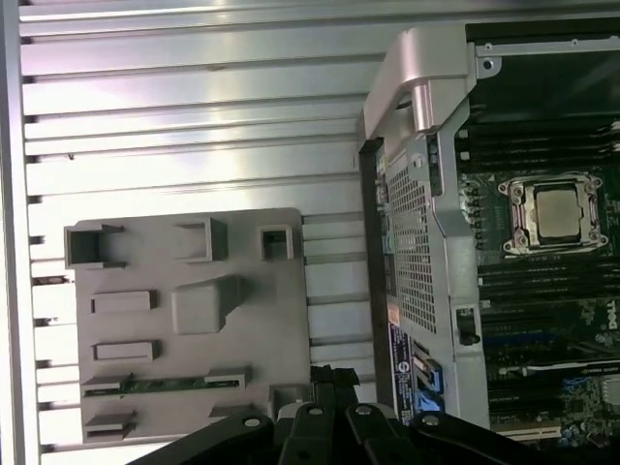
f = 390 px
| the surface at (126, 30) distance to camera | 379mm. |
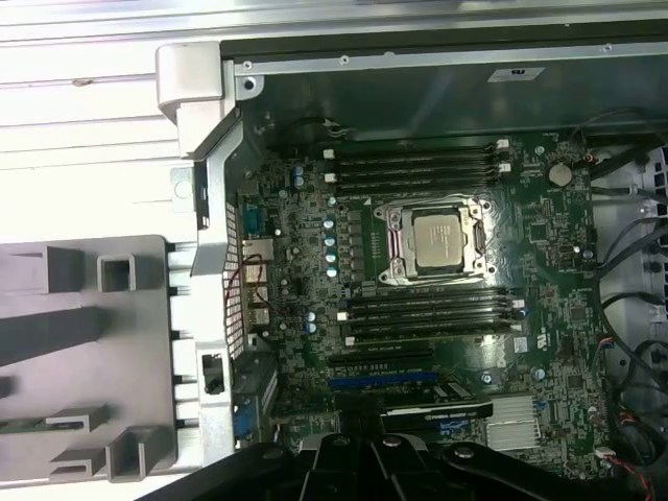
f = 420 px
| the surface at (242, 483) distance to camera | 94mm. |
